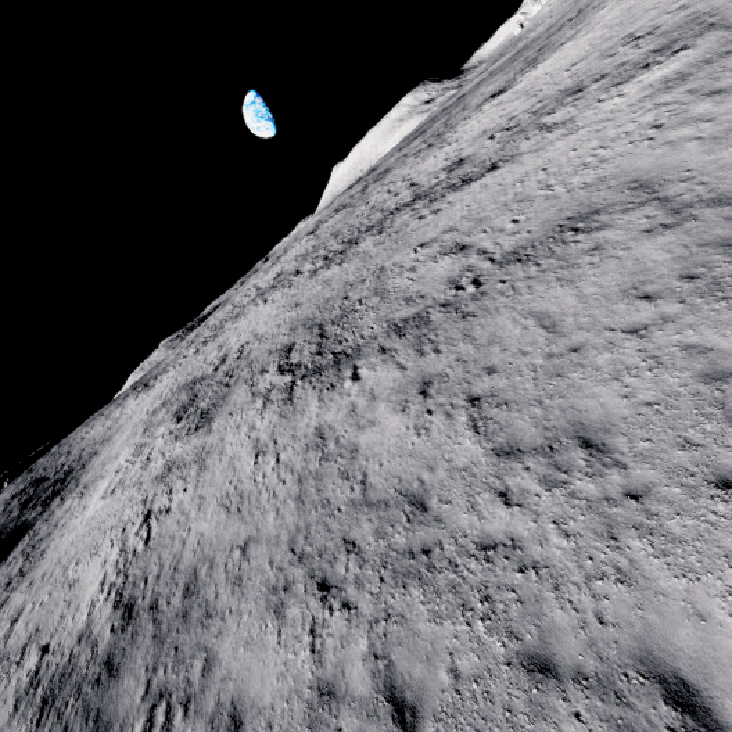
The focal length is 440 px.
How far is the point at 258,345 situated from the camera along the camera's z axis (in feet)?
103

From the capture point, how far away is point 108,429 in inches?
2422

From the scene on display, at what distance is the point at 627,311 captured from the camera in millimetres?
10231

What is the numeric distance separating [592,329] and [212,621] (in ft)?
40.8

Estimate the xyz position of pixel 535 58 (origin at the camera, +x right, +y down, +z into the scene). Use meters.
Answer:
(15.05, -27.11, 38.46)

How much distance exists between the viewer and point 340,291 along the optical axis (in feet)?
88.8

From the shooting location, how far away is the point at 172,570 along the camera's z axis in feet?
50.9

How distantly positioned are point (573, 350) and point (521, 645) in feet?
21.5

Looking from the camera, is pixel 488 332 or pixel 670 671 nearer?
pixel 670 671

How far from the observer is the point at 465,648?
7.36 m

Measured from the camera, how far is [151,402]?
2070 inches

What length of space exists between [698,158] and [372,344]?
1212 cm

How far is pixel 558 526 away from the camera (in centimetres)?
777

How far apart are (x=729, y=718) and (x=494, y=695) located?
2.96m

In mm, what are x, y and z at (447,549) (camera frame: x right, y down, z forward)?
(1661, 3722, 8922)

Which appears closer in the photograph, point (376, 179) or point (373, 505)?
point (373, 505)

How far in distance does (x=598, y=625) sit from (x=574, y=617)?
35 cm

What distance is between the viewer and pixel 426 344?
50.2ft

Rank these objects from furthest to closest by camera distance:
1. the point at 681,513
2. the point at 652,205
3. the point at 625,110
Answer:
the point at 625,110
the point at 652,205
the point at 681,513

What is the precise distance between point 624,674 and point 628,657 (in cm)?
22

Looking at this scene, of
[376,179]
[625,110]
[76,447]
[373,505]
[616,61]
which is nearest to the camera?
[373,505]

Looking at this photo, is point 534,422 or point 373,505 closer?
point 534,422

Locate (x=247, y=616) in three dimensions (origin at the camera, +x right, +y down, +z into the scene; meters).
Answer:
(-2.96, 6.30, 11.34)
